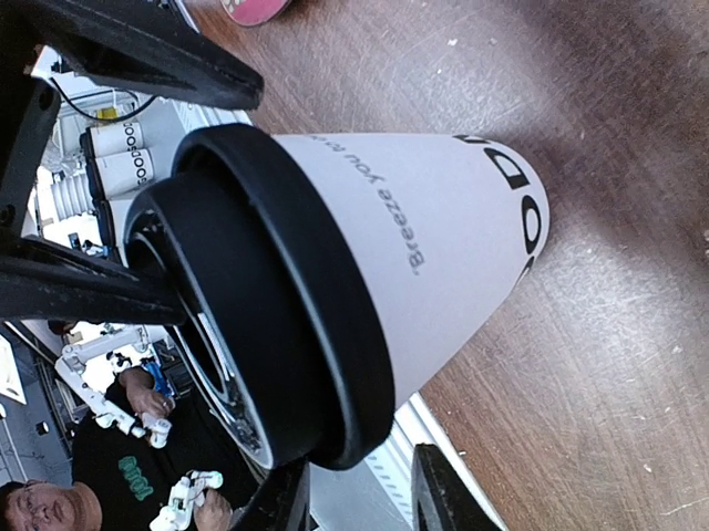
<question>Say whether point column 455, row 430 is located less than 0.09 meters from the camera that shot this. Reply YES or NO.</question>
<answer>NO</answer>
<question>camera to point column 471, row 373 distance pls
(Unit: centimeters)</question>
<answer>The camera is 18.8 centimeters from point column 471, row 373.</answer>
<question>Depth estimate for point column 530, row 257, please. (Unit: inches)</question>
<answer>Looks like 4.7 inches.</answer>
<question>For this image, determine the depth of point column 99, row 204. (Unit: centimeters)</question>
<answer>55.6 centimeters, roughly.</answer>
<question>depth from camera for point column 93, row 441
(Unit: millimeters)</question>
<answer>752 millimeters or so.</answer>
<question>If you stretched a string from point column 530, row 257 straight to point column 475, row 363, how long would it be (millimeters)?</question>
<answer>Estimated: 84 millimeters.</answer>
